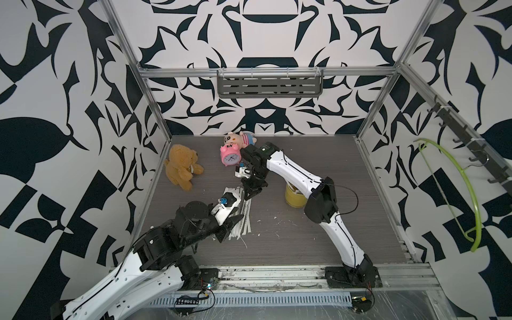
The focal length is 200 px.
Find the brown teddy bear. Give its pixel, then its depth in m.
(181, 165), 0.881 m
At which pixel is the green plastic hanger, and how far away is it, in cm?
(420, 145), 80.3 cm
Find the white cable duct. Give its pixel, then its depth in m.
(214, 299), 0.693 m
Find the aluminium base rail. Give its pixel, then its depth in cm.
(421, 278), 77.7 cm
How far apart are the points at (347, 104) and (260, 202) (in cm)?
71.6
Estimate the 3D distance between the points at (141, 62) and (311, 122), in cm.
92.6
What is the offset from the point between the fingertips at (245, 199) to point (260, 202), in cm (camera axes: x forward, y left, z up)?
11.2, -6.7, -3.8
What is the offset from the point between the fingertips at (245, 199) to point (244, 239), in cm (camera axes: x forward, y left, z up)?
0.7, 0.4, -16.9
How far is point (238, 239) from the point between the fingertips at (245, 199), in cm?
17.0
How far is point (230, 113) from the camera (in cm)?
114.3
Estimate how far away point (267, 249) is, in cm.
83.0
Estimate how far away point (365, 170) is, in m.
1.099
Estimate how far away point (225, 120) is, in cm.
118.5
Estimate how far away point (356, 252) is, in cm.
65.2
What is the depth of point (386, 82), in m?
0.992
